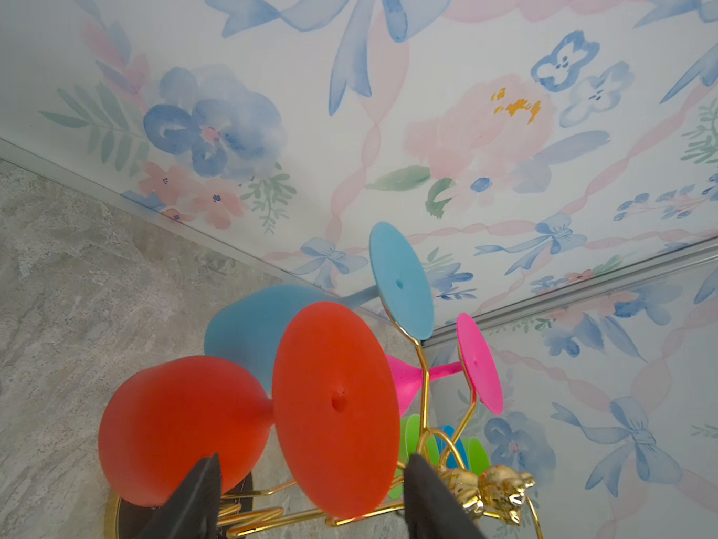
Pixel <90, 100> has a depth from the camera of 32cm.
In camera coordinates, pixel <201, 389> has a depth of 17cm.
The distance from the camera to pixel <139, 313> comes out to 38cm.
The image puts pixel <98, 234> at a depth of 37cm.
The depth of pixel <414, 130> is 44cm.
